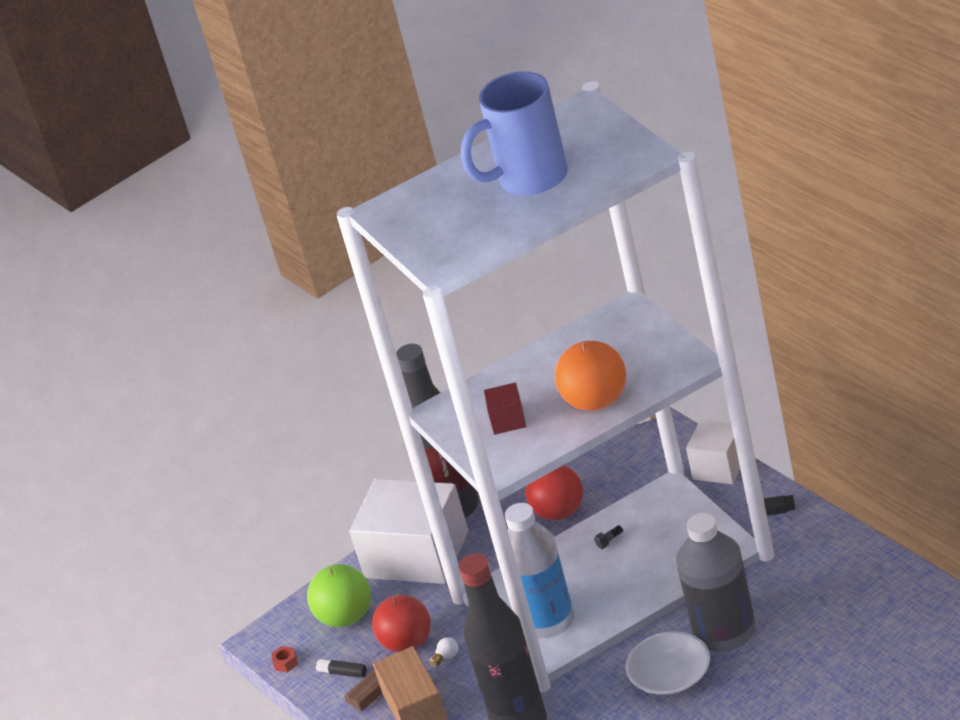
Input: The nut at (x=282, y=655) — depth? (in feet) Digits only.
Output: 10.2
Input: Measure the straight-line distance from the cube at (x=713, y=453) to the nut at (x=282, y=655). (in feet) Digits only.
Output: 1.7
Input: Need depth of the box at (x=404, y=532) from the camera. (in feet) Digits only.
Output: 10.2
Input: What's the z-distance of the point at (x=934, y=408) from the camera? (in feet) Digits only.
Output: 10.9
Input: How far do you reckon the box at (x=404, y=532) is from the block at (x=409, y=687)? (in feet) Digits only.
Output: 0.7
Input: Need the camera-distance difference: the point at (x=271, y=526) minus the cube at (x=713, y=453). (in feet) Digits only.
Output: 4.4
Input: Which is nearer to the camera, would you say: the point at (x=72, y=158) or the point at (x=368, y=677)?
Output: point at (x=368, y=677)
Input: is the block at (x=409, y=687) closer than 6 feet to the camera
Output: no
